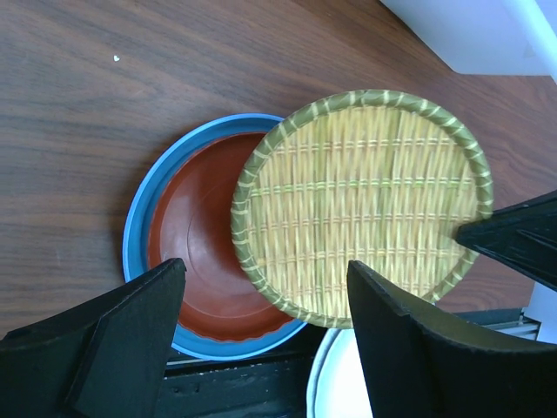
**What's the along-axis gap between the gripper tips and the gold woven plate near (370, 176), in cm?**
Roughly 8.7 centimeters

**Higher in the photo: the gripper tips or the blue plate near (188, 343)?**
The gripper tips

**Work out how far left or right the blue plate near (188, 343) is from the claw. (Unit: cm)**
6.4 centimeters left

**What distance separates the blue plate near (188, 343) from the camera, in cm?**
Roughly 25.4 centimeters

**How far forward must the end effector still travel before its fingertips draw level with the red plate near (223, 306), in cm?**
Roughly 4.9 centimeters

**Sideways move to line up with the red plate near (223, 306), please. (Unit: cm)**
4.2 centimeters left

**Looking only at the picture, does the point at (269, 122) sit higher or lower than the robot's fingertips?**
Higher

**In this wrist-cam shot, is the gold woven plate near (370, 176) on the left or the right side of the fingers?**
Right

